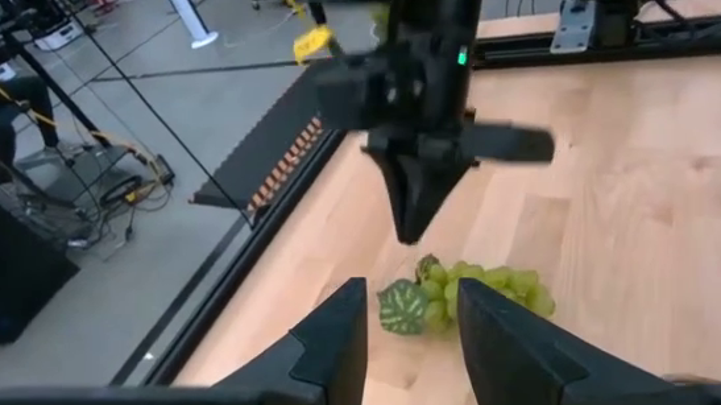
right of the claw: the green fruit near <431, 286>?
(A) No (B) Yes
(B) Yes
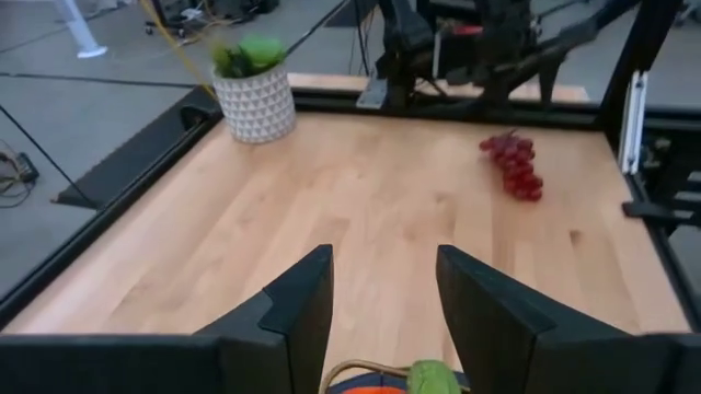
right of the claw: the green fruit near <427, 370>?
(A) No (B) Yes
(B) Yes
